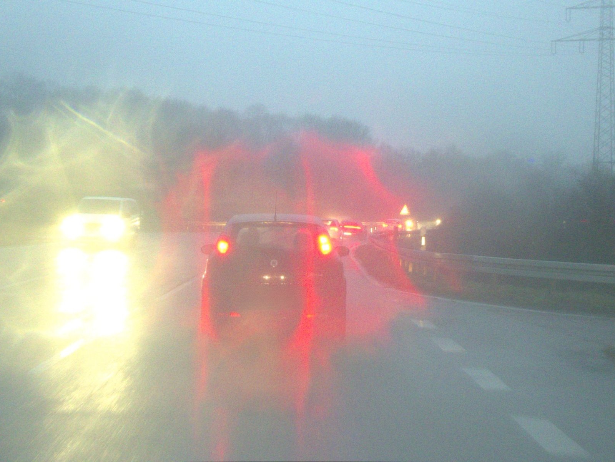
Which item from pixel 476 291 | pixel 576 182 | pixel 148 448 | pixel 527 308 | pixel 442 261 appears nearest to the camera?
pixel 148 448

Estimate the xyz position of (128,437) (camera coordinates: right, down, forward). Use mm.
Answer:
(-1161, 1325, 8517)

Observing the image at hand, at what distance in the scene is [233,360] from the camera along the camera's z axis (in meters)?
13.6

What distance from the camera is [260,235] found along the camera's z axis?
13864mm

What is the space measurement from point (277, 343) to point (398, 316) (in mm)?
1280

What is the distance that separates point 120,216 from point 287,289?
3431cm

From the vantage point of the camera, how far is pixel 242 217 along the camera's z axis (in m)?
13.9

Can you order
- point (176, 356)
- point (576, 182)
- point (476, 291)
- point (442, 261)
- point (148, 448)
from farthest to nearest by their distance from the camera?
point (576, 182), point (442, 261), point (476, 291), point (176, 356), point (148, 448)

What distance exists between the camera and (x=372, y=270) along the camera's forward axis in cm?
1364

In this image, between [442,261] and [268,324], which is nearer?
[268,324]

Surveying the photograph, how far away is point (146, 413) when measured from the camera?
375 inches

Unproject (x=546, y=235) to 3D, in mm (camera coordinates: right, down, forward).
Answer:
(5736, 96, 31675)

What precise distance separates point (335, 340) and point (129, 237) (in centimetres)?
3428

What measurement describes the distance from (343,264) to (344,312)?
20.2 inches

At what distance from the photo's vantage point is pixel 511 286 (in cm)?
2475

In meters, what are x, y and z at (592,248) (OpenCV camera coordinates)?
(6.16, 0.37, 28.53)

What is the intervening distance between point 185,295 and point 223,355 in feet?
2.42

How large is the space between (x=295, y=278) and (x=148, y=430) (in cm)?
490

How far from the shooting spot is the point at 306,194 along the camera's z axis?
13.9 metres

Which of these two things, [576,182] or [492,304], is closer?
[492,304]

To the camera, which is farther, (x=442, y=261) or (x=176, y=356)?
(x=442, y=261)

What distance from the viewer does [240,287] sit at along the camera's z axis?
1373 centimetres

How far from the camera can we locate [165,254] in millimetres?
13531
